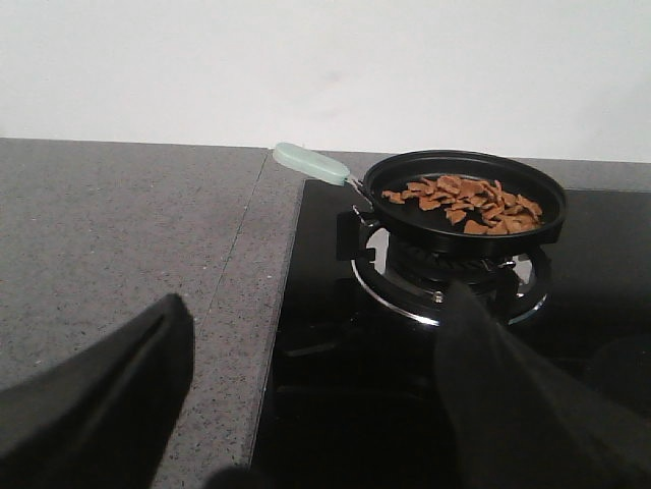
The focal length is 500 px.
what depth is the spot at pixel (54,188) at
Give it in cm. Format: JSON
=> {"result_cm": 59.1}
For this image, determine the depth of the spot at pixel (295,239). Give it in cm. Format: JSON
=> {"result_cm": 50.6}
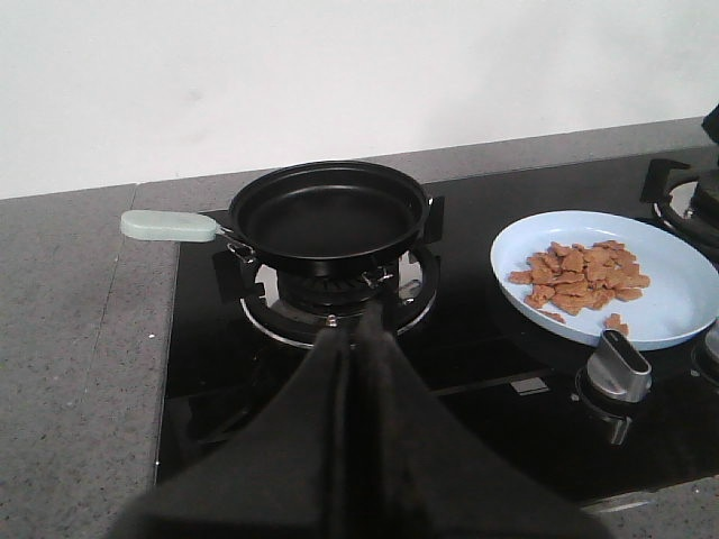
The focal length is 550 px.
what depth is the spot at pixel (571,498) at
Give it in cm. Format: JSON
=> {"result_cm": 32.9}
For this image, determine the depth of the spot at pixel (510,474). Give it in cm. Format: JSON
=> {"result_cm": 6.5}
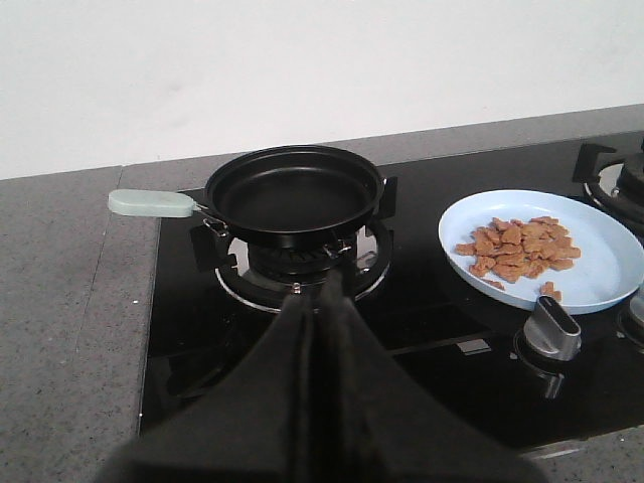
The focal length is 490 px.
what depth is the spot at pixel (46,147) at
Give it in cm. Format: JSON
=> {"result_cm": 65.8}
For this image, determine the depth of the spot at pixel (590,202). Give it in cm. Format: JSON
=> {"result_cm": 57.4}
